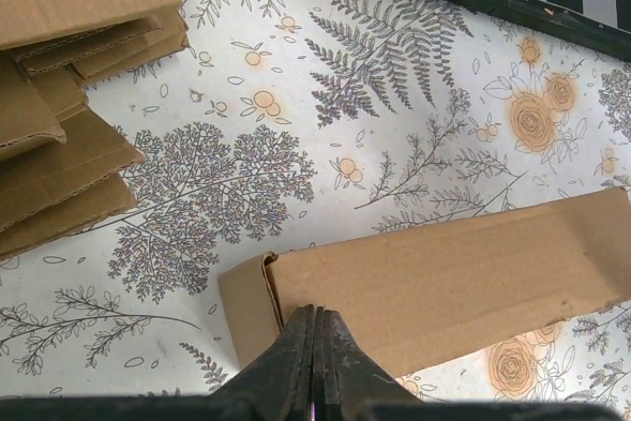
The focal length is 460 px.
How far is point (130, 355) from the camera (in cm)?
21.5
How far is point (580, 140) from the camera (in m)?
0.34
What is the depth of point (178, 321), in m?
0.23
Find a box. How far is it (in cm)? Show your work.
Pixel: (439, 288)
Edge pixels: (435, 225), (460, 356)
Size in the image = sqrt((460 - 435)^2 + (356 - 225)^2) = 133 px
Real size ≈ 4.9 cm
Distance from the camera = focal length * real size / size in the image = 460 * 4.9 / 133 = 16.9 cm
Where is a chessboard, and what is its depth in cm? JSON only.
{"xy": [610, 26], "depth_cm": 34.1}
